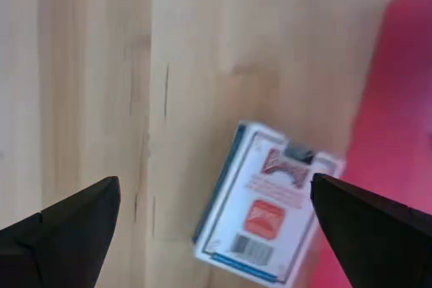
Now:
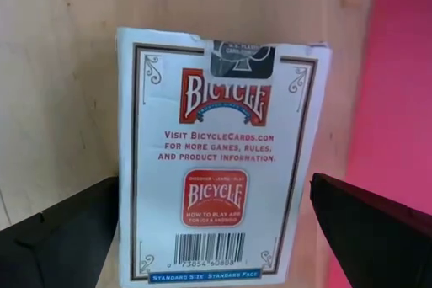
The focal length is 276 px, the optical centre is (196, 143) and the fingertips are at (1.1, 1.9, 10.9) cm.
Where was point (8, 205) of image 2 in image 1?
[156, 207]
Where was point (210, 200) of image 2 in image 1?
[262, 219]
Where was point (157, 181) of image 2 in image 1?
[239, 197]
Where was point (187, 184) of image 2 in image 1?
[253, 205]
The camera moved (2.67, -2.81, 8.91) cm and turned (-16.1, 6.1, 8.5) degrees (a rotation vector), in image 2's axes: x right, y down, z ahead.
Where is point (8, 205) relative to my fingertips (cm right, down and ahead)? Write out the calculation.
In image 1: (156, 207)
Lens distortion: small
With the camera's turn undone = (156, 207) rotated by (16.1, -6.1, -8.5) degrees = (131, 136)
Disparity in x = 131 - 8 = 123 px
Pixels from centre = 131 - 196 = -65 px
Depth = (focal length * move right - pixels from centre * move ahead) / disparity = (276 * 2.67 - (-65) * 8.91) / 123 = (736.92 - (-579.15)) / 123 = 1316.07 / 123 = 10.7 cm
Right of the camera = (x - centre x) * depth / focal length = (8 - 196) * 10.7 / 276 = -7.3 cm
Down from the camera = (y - centre y) * depth / focal length = (205 - 143) * 10.7 / 276 = 2.4 cm
Offset = (right, down, depth) - fingertips = (-7.3, 2.4, 10.7) - (1.1, 1.9, 10.9) = (-8.4, 0.5, -0.2) cm
Between the fingers? no
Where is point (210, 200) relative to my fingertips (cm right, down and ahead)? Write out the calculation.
In image 1: (262, 219)
Lens distortion: small
With the camera's turn undone = (262, 219) rotated by (16.1, -6.1, -8.5) degrees = (234, 131)
Disparity in y = 131 - 200 = -69 px
Pixels from centre = 131 - 143 = -12 px
Depth = (focal length * move down - pixels from centre * move ahead) / disparity = (276 * (-2.81) - (-12) * 8.91) / (-69) = (-775.56 - (-106.92)) / (-69) = -668.64 / (-69) = 9.7 cm
Right of the camera = (x - centre x) * depth / focal length = (210 - 196) * 9.7 / 276 = 0.5 cm
Down from the camera = (y - centre y) * depth / focal length = (200 - 143) * 9.7 / 276 = 2.0 cm
Offset = (right, down, depth) - fingertips = (0.5, 2.0, 9.7) - (1.1, 1.9, 10.9) = (-0.6, 0.1, -1.2) cm
Between the fingers? yes
